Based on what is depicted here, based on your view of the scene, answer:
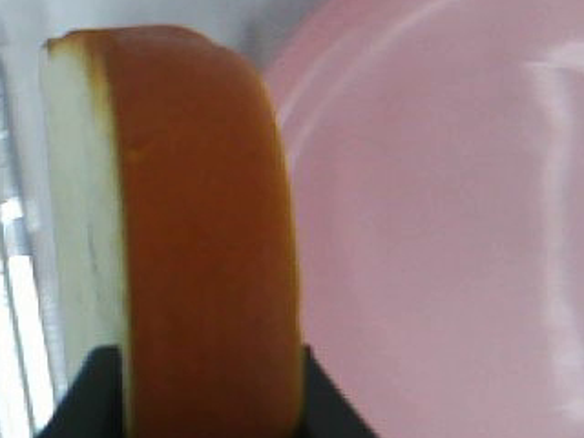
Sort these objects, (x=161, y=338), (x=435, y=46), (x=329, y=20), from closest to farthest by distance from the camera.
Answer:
(x=161, y=338) → (x=329, y=20) → (x=435, y=46)

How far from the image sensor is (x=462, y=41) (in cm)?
29.5

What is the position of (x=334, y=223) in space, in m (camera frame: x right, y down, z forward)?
(0.014, 0.001, 0.297)

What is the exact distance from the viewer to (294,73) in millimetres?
276

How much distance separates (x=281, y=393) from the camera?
0.303 ft

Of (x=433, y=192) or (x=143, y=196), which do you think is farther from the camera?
(x=433, y=192)

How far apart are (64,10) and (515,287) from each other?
17.4cm

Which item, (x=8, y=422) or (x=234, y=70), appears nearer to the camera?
(x=234, y=70)

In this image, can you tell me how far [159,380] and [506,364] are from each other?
0.799 feet

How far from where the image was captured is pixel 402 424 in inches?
12.16

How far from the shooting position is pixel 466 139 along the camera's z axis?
0.30 meters

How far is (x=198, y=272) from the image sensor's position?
88mm

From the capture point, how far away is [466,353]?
0.31 m

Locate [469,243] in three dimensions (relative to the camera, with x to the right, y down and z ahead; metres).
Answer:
(0.058, 0.008, 0.306)

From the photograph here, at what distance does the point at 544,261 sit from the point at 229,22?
5.15 inches

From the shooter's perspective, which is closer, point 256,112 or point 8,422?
point 256,112

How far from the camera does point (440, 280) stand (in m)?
0.31

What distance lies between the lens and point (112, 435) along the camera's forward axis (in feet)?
0.32

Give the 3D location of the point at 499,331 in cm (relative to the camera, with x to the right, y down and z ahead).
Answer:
(6.8, 3.7, 31.2)

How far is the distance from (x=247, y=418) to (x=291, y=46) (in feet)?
0.61

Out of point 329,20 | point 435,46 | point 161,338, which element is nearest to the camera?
point 161,338

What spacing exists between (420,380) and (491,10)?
4.84 inches
